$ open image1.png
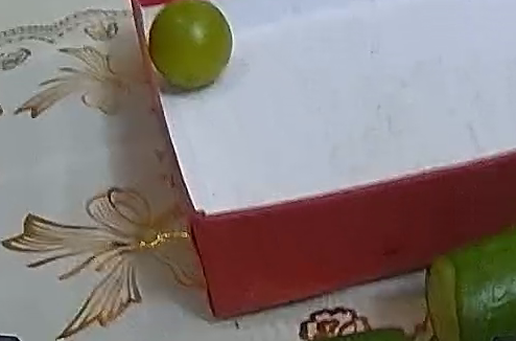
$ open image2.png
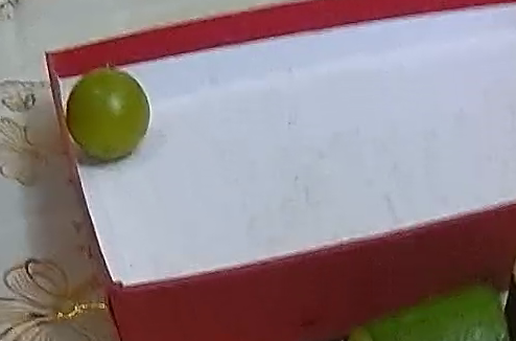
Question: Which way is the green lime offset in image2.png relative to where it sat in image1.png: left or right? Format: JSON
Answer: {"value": "left"}

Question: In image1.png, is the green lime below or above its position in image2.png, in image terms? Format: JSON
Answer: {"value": "above"}

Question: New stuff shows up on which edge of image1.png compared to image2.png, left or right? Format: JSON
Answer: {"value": "left"}

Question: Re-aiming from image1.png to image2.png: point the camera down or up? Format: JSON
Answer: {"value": "up"}

